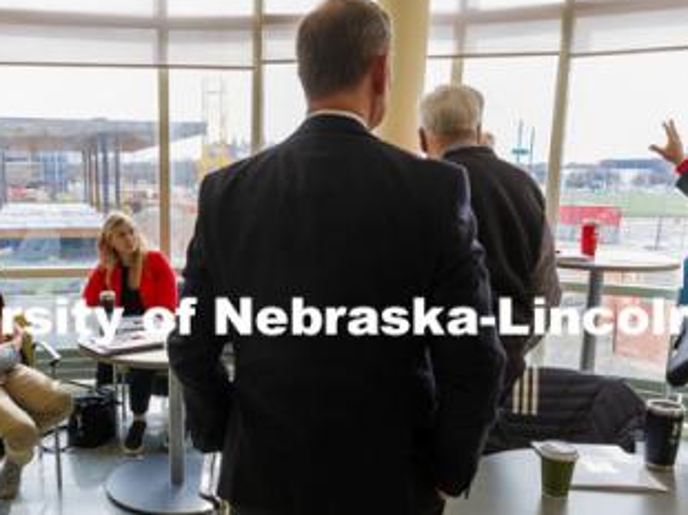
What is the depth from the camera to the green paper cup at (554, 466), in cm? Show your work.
Edges: (556, 441), (556, 497)
True size parallel to the image plane ≈ 12.0 cm
Size in pixels = 497 - 441 = 56 px
Focal length ≈ 730 px
Distance from the camera = focal length × true size / size in pixels = 730 × 12.0 / 56 = 156.4 cm
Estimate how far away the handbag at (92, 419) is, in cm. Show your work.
Edges: (92, 389), (92, 449)
True size parallel to the image plane ≈ 33.5 cm
Size in pixels = 449 - 389 = 60 px
Distance from the camera = focal length × true size / size in pixels = 730 × 33.5 / 60 = 407.6 cm
